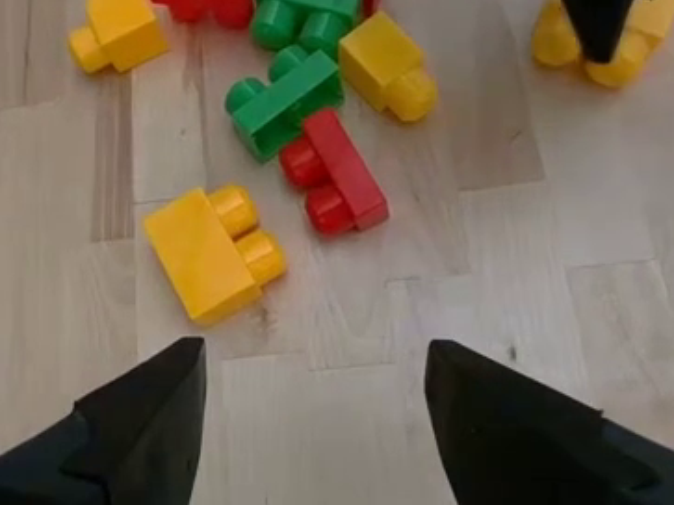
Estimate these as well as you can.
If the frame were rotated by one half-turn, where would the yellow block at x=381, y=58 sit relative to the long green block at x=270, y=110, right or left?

left

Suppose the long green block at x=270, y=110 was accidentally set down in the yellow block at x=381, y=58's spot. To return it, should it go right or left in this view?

left

